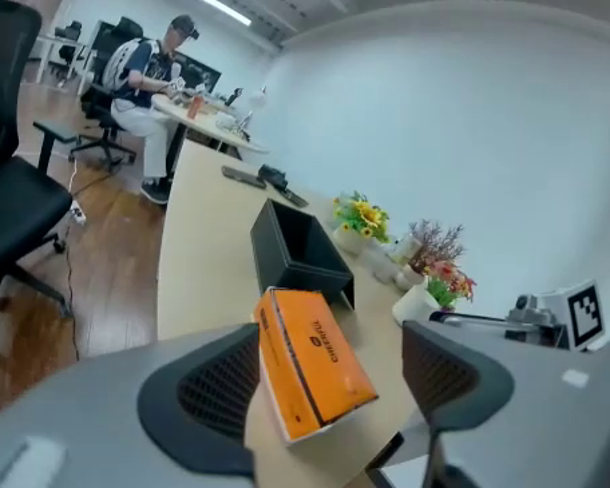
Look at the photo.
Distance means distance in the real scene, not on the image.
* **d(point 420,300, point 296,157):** 1.95 meters
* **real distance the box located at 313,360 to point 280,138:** 2.65 meters
